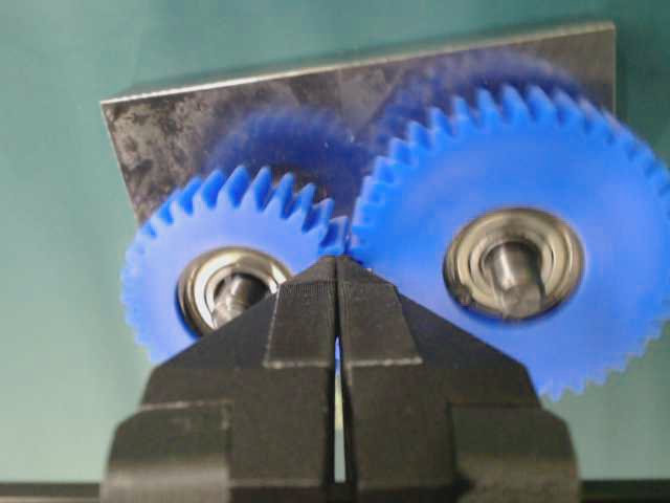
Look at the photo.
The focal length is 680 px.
Prompt: the small bright-blue toothed gear located at (225, 284) vs the spot at (125, 222), which is further away
A: the small bright-blue toothed gear located at (225, 284) B: the spot at (125, 222)
Response: B

Prompt: What is the distance between the camera and the spot at (421, 190)?
A: 9.3 cm B: 27.4 cm C: 15.9 cm
Response: C

Prompt: Give the depth of the spot at (111, 386) relative to the camera.
A: 27.6 cm B: 16.4 cm C: 9.8 cm
Response: A

Prompt: Would you say the spot at (120, 287) sits under 40 cm away from the camera?
A: No B: Yes
Response: B

Prompt: What's the range from the camera to the spot at (225, 278)?
A: 33.7 cm B: 17.4 cm C: 9.0 cm D: 65.1 cm
Response: B

